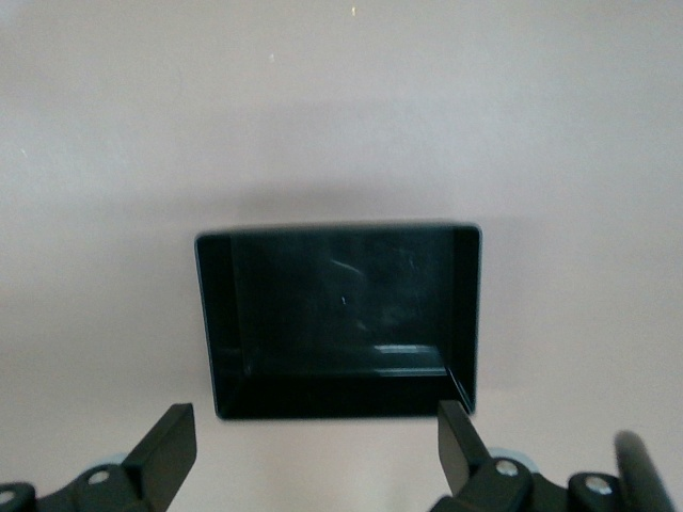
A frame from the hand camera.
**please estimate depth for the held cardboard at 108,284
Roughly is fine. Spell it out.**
held cardboard not found

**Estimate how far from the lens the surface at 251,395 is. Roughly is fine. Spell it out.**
fifty-five centimetres

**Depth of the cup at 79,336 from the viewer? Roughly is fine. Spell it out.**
not visible

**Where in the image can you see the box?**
339,309

